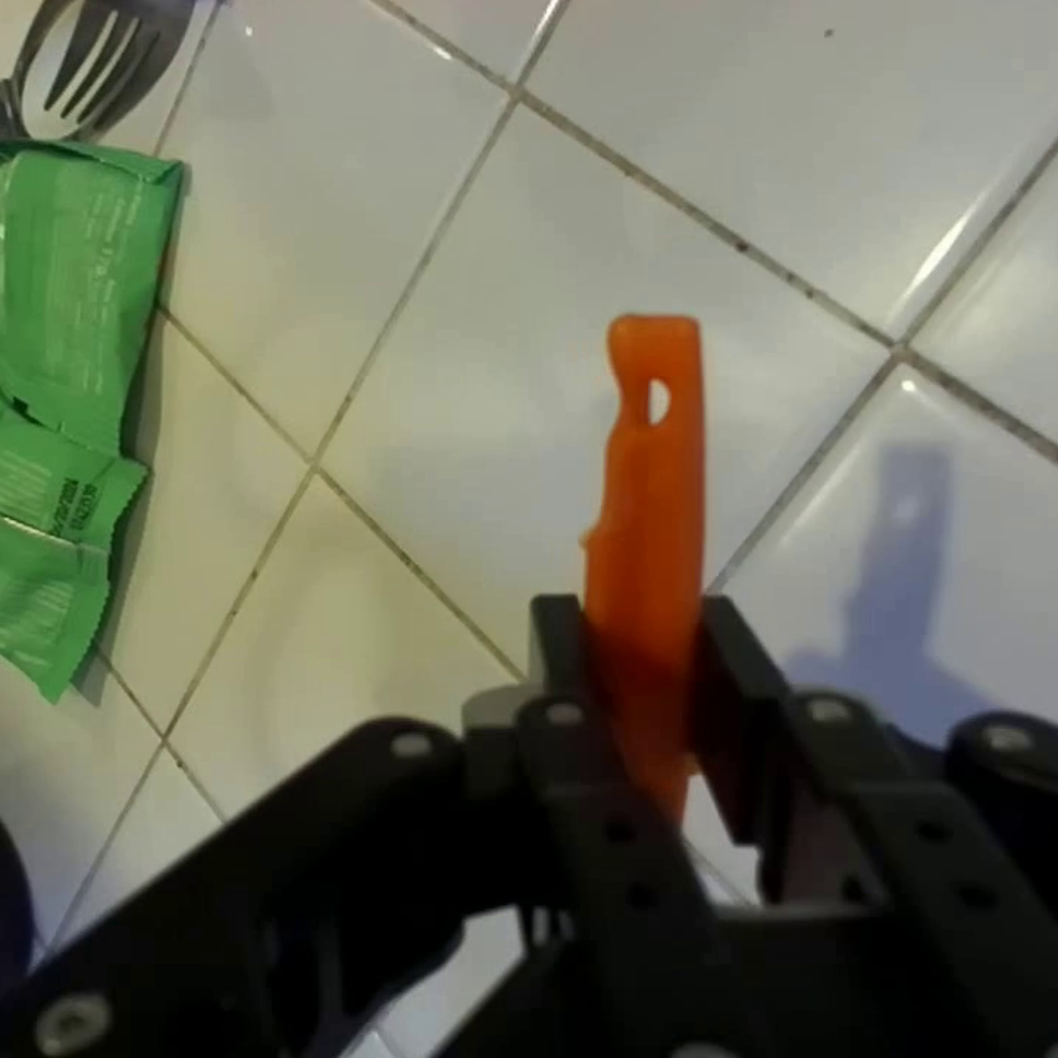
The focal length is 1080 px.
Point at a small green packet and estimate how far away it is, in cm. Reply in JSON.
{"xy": [66, 203], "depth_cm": 33.0}
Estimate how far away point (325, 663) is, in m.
0.310
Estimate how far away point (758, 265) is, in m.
0.227
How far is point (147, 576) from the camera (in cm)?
35.5
